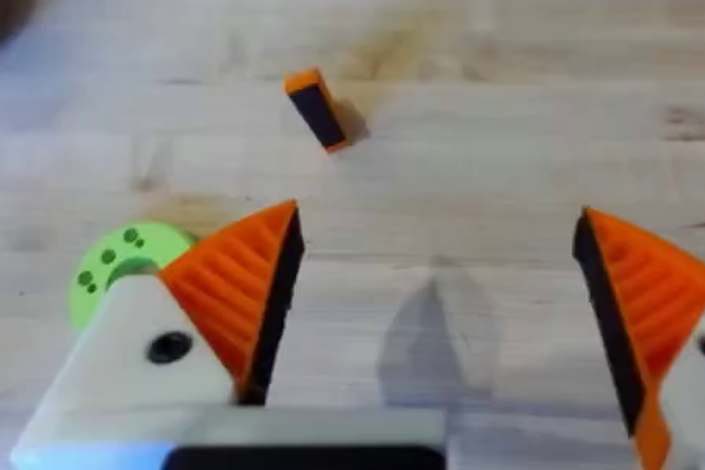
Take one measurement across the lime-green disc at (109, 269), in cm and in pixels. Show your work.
Real size ≈ 7.8 cm
Opposite edges: (70, 299), (170, 224)
Size in the image = √((170 - 70)² + (299 - 224)²) = 125 px
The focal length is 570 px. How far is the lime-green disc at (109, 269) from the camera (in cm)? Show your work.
Distance from the camera = focal length × real size / size in the image = 570 × 7.8 / 125 = 35.6 cm
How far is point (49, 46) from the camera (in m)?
0.459
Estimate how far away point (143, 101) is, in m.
0.435
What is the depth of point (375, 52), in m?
0.432
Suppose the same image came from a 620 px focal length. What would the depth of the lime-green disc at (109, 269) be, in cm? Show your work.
Distance from the camera = focal length × real size / size in the image = 620 × 7.8 / 125 = 38.7 cm
